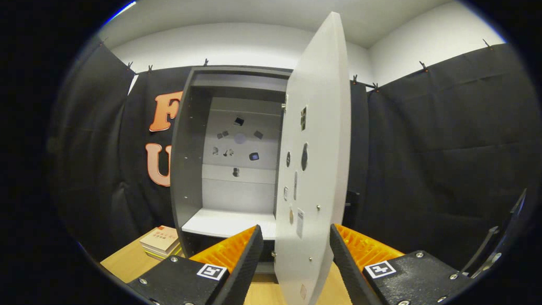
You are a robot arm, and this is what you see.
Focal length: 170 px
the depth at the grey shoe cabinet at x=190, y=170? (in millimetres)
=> 608 mm
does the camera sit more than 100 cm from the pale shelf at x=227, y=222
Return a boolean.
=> False
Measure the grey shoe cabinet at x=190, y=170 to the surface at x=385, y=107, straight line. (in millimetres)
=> 1239 mm
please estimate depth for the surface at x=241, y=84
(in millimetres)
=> 513 mm
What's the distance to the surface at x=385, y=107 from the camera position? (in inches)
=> 38.1 in
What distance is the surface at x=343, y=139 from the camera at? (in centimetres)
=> 15.3 cm
